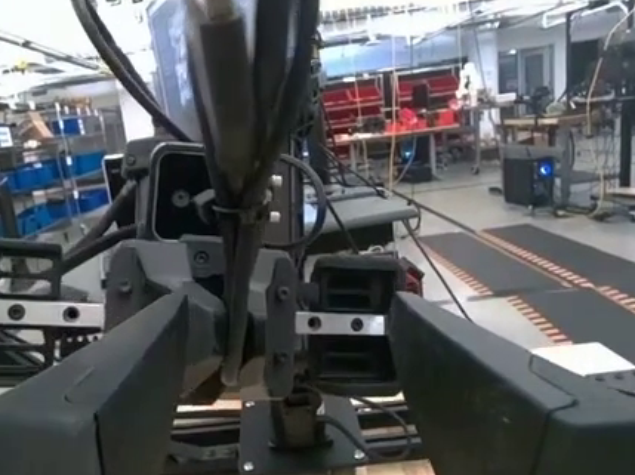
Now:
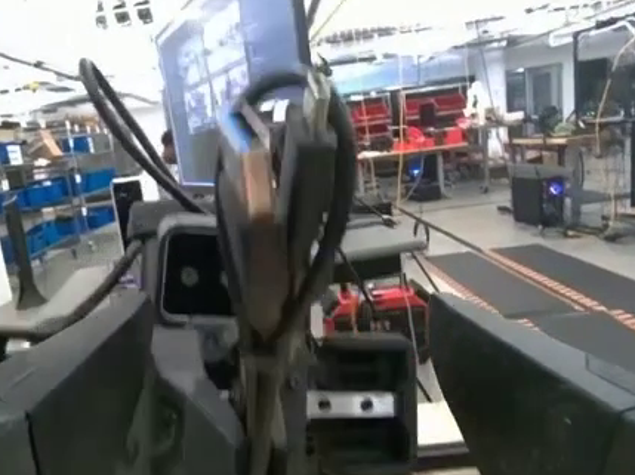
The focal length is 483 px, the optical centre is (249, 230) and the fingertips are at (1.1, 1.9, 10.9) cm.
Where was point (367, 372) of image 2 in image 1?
[358, 295]
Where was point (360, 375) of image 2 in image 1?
[351, 298]
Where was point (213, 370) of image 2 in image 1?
[202, 280]
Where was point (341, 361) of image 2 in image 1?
[332, 286]
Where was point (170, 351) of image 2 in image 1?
[159, 260]
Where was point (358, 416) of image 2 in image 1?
[349, 333]
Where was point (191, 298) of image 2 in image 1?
[182, 221]
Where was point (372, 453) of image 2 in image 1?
[362, 375]
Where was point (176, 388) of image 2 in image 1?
[164, 286]
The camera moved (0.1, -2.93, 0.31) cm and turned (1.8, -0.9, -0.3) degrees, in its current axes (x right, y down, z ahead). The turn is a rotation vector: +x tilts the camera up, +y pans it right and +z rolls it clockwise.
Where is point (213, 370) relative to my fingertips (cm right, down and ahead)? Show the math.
In image 1: (202, 280)
Lens distortion: small
Corrected for the turn = (202, 280) rotated by (-1.8, 0.9, 0.3) degrees = (209, 295)
Parallax in y = 295 − 370 = -75 px
Pixels from centre = 295 − 230 = 65 px
Depth = (focal length × move down − pixels from centre × move ahead) ÷ parallax = (483 × (-2.93) − 65 × 0.31) ÷ (-75) = (-1415.19 − 20.15) ÷ (-75) = -1435.34 ÷ (-75) = 19.1 cm
Right of the camera = (x − centre x) × depth ÷ focal length = (213 − 249) × 19.1 ÷ 483 = -1.4 cm
Down from the camera = (y − centre y) × depth ÷ focal length = (370 − 230) × 19.1 ÷ 483 = 5.5 cm
Offset = (right, down, depth) − fingertips = (-1.4, 5.5, 19.1) − (1.1, 1.9, 10.9) = (-2.5, 3.6, 8.2) cm
Is that point where the fingertips would close? no
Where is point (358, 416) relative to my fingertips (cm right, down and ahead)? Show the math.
In image 1: (349, 333)
Lens distortion: small
Corrected for the turn = (349, 333) rotated by (-1.8, 0.9, 0.3) degrees = (357, 350)
Parallax in y = 350 − 416 = -66 px
Pixels from centre = 350 − 230 = 120 px
Depth = (focal length × move down − pixels from centre × move ahead) ÷ parallax = (483 × (-2.93) − 120 × 0.31) ÷ (-66) = (-1415.19 − 37.2) ÷ (-66) = -1452.39 ÷ (-66) = 22.0 cm
Right of the camera = (x − centre x) × depth ÷ focal length = (358 − 249) × 22.0 ÷ 483 = 5.0 cm
Down from the camera = (y − centre y) × depth ÷ focal length = (416 − 230) × 22.0 ÷ 483 = 8.5 cm
Offset = (right, down, depth) − fingertips = (5.0, 8.5, 22.0) − (1.1, 1.9, 10.9) = (3.9, 6.6, 11.1) cm
Is that point where the fingertips would close? no
